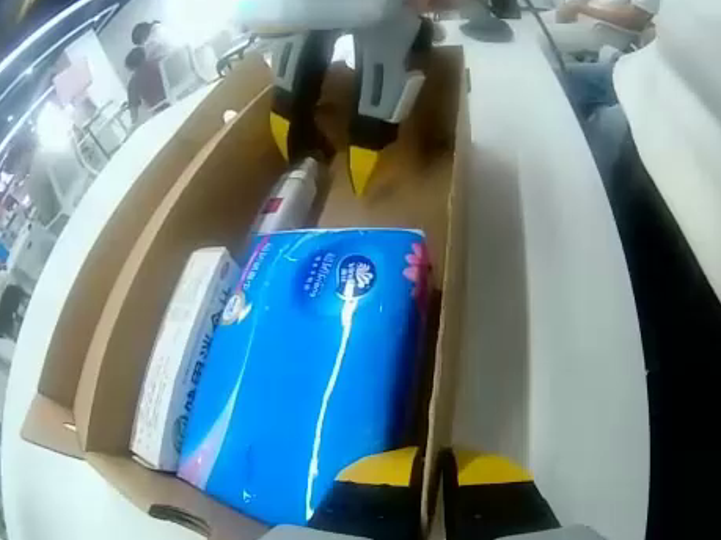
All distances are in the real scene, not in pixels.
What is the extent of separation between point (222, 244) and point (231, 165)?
53 millimetres

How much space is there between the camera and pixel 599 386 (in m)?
0.129

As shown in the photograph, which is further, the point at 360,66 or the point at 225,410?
the point at 360,66

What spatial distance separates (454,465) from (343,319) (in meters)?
0.067

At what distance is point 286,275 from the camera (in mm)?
148

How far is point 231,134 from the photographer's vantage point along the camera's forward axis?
203 mm

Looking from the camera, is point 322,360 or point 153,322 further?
point 153,322

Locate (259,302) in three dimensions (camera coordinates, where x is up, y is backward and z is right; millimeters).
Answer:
(-13, -145, -46)

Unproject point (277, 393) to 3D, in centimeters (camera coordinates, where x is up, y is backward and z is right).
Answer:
(-4.5, -11.8, -3.3)

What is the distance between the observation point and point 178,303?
0.157m

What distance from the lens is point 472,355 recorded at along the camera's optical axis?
16.3cm

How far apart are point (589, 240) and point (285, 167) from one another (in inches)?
9.06

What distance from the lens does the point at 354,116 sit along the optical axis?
7.09 inches

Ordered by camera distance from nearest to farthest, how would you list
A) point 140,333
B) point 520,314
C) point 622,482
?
point 622,482 → point 140,333 → point 520,314

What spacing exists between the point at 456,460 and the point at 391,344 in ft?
0.164

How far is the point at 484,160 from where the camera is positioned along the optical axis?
242 millimetres

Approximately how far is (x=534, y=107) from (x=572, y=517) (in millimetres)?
340

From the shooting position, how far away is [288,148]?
0.230 metres

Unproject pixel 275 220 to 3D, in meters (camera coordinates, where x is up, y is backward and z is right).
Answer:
(0.034, -0.220, -0.058)

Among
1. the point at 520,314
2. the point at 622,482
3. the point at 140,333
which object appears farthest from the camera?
the point at 520,314

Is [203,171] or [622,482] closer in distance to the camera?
[622,482]

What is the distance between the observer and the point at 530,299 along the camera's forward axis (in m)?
0.169
